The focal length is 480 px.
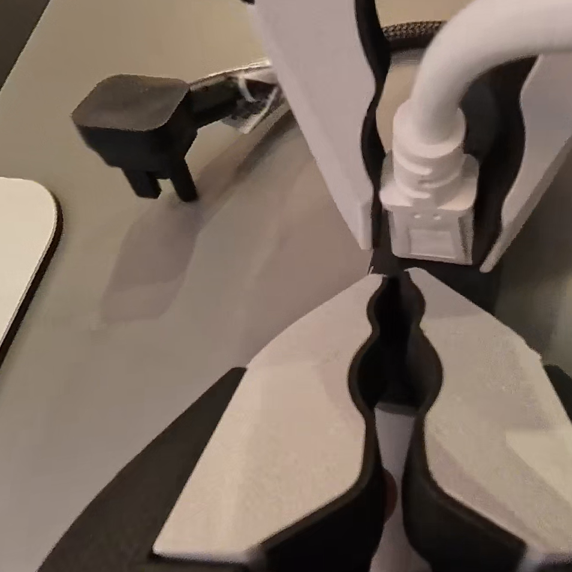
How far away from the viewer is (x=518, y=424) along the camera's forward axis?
7.3 centimetres

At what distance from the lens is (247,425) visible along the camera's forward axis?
8.3 cm

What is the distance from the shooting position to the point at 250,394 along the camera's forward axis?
0.091 m

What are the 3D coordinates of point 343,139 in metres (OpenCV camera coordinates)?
(0.013, -0.030, 0.104)

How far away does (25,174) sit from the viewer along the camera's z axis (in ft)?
0.891

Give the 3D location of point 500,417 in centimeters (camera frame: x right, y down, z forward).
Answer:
(3.7, 2.3, 7.5)

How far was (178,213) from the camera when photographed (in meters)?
0.222

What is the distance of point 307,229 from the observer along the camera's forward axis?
19.2 cm

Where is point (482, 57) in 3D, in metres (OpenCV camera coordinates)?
(0.028, -0.032, 0.066)

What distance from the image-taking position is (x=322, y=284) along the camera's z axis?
0.589 feet

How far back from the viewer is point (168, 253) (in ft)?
0.707

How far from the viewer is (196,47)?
0.262 m
